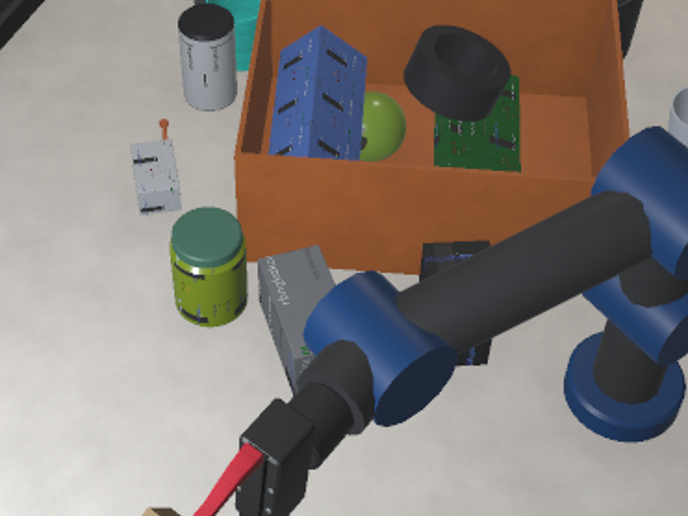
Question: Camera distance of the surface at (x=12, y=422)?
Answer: 1.3 m.

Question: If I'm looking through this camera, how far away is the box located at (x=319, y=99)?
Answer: 1.4 m.

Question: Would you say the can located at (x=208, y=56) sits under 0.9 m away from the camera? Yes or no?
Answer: No.

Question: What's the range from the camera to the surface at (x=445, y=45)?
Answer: 1.5 m.

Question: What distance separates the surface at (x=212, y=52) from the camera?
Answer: 1.5 m.

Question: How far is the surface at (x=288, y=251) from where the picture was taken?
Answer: 1.5 m.

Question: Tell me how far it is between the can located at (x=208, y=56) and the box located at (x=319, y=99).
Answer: 0.2 m.

